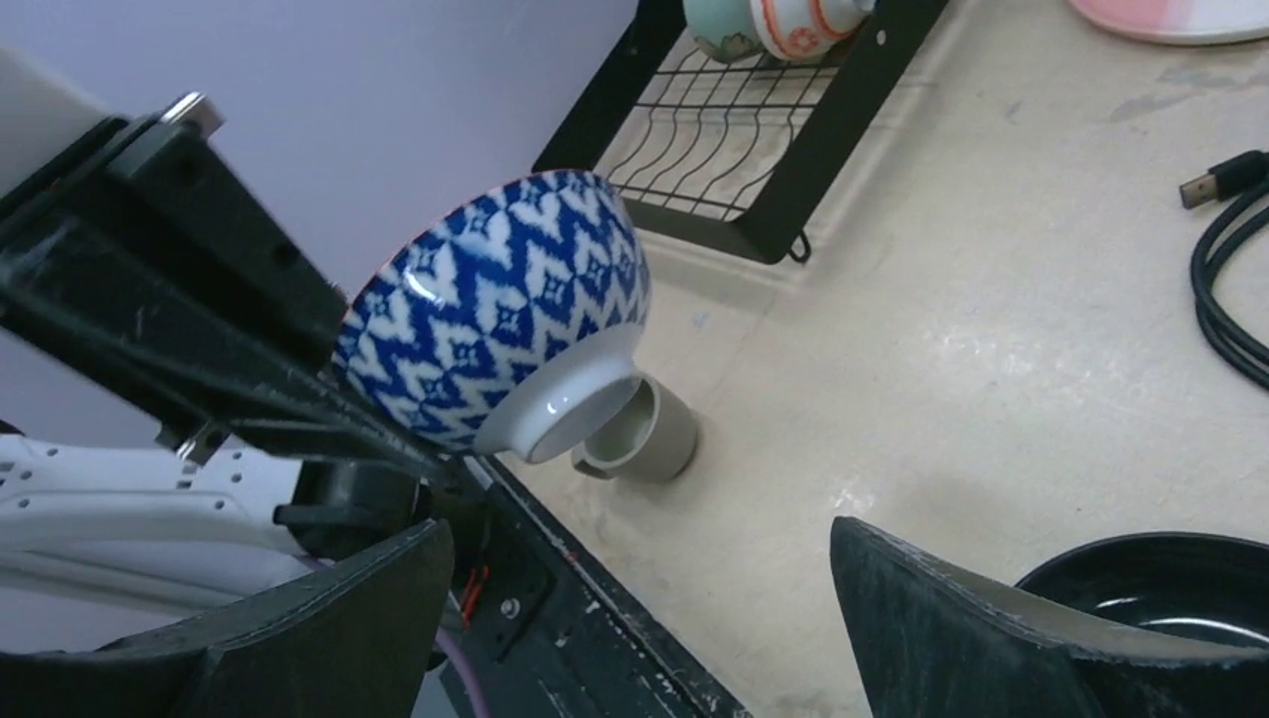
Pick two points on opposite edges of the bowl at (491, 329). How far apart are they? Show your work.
Actual size ~ 9.4 cm
Opposite edges: (392, 417), (636, 238)
Size in pixels = sqrt((636 - 392)**2 + (417 - 238)**2) = 303 px
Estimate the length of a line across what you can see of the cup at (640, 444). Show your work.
Actual size ~ 6.4 cm
Opposite edges: (612, 477), (680, 400)
Size in pixels = sqrt((680 - 612)**2 + (477 - 400)**2) = 103 px
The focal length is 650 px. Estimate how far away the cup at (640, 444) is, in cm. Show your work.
Distance = focal length * actual size / size in pixels = 650 * 6.4 / 103 = 40.4 cm
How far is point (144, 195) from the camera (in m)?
0.166
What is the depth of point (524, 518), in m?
0.501
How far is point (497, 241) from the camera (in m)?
0.180
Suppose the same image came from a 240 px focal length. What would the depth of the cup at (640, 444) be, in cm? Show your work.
Distance = focal length * actual size / size in pixels = 240 * 6.4 / 103 = 14.9 cm
